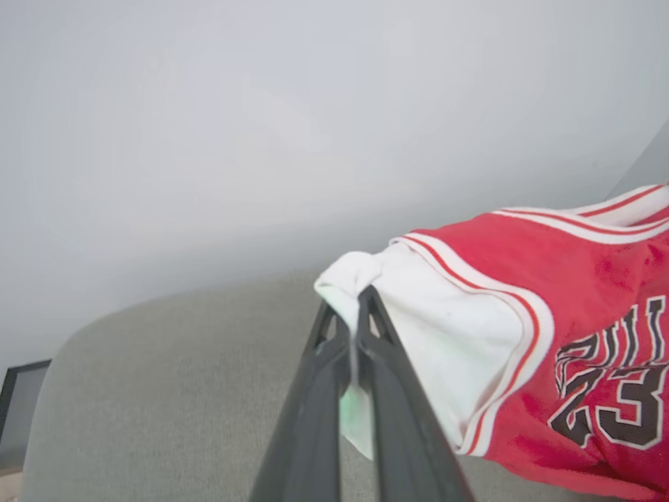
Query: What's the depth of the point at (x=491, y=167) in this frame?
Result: The camera is 52.4 centimetres from the point at (x=491, y=167).
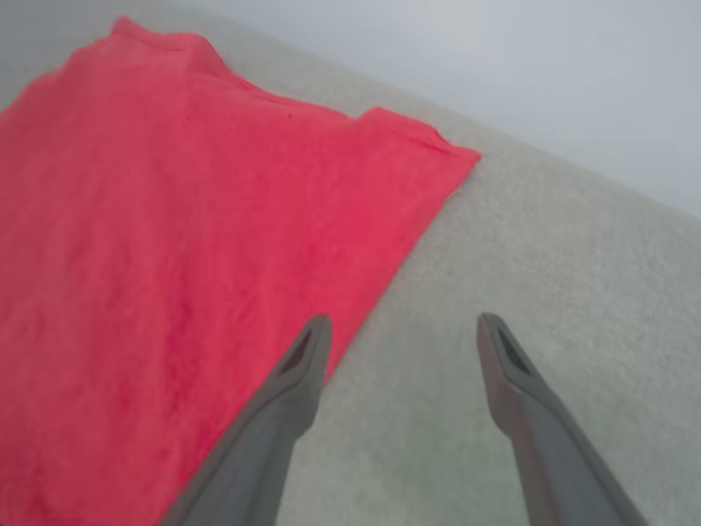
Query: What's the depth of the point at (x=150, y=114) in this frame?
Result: The camera is 28.4 centimetres from the point at (x=150, y=114).
